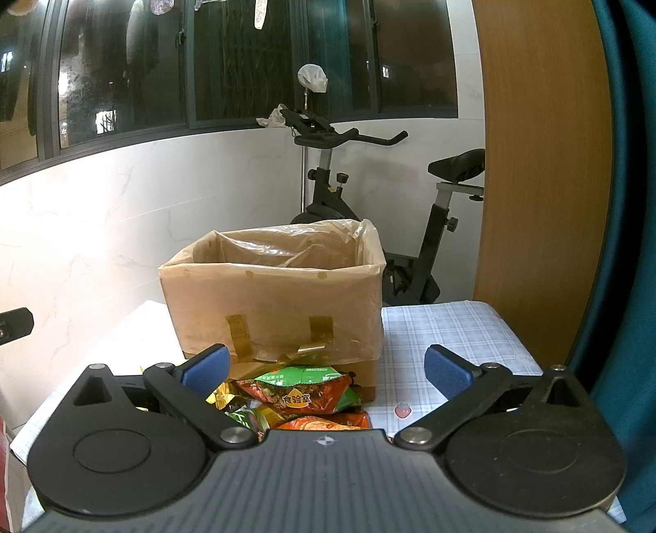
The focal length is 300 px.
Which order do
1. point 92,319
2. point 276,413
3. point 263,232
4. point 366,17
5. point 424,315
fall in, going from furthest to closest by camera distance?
1. point 366,17
2. point 92,319
3. point 424,315
4. point 263,232
5. point 276,413

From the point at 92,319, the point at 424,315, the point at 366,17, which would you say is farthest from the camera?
the point at 366,17

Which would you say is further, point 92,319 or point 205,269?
point 92,319

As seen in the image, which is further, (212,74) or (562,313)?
(212,74)

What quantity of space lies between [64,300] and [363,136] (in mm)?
1527

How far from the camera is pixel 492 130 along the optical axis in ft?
1.864

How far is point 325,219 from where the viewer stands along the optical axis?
139.4 cm

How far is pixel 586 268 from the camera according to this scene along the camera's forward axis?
0.494 m

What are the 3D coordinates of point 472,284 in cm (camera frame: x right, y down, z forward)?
(68.0, 4.7, 128.6)

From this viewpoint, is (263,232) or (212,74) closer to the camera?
(263,232)

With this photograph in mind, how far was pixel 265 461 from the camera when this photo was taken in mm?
49

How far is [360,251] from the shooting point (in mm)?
508

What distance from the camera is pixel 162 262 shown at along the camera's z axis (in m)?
1.234

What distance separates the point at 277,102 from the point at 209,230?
896mm

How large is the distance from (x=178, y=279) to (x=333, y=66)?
1.792 meters

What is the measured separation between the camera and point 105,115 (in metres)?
0.983

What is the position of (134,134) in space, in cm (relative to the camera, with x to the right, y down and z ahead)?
(-85.7, -63.3, 110.0)

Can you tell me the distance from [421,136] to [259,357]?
4.001 feet

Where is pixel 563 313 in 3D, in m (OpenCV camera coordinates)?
(0.568, 0.092, 0.557)

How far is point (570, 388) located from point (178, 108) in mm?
1635

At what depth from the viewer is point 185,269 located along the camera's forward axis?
37.2cm

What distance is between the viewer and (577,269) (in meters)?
0.511

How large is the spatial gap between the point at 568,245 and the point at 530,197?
139 mm
